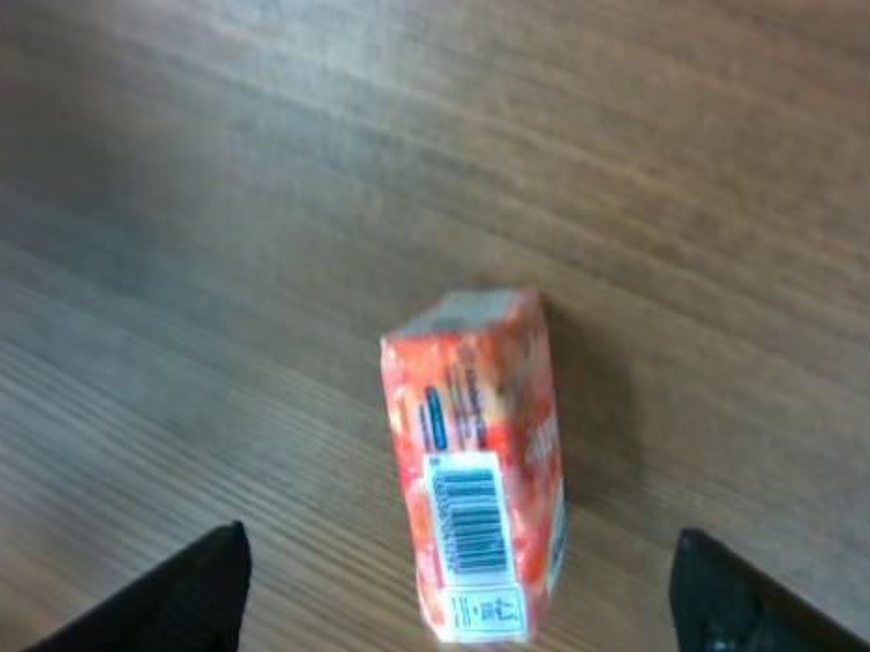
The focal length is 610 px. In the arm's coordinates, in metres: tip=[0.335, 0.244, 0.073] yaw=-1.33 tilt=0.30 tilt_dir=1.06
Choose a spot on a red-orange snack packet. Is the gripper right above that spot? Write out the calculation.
Red-orange snack packet: pixel (467, 363)
Where the gripper would land: (493, 469)
Error right in the image ≈ -0.006 m
Error up in the image ≈ 0.023 m
Image right, in the arm's axes = (cos(yaw), sin(yaw)) = (cos(-1.33), sin(-1.33)) = (0.238, -0.971)
Image up, in the arm's axes = (-sin(yaw), cos(yaw)) = (0.971, 0.238)
Move = error right · image right + error up · image up = -0.006 · (0.238, -0.971) + 0.023 · (0.971, 0.238) = (0.021, 0.011) m
New position = tip + move = (0.335, 0.244) + (0.021, 0.011) = (0.356, 0.255) m
Distance to move = √(0.021² + 0.011²) = 0.024 m
Lined up (within 0.02 m)? 0.024 ≥ 0.02, so no
